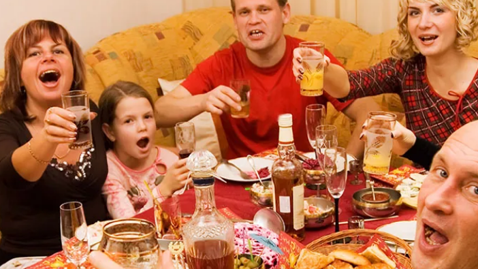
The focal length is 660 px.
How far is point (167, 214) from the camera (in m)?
1.839
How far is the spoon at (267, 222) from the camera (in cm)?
178.1
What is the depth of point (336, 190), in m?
1.770
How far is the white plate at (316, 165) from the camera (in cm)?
252.3
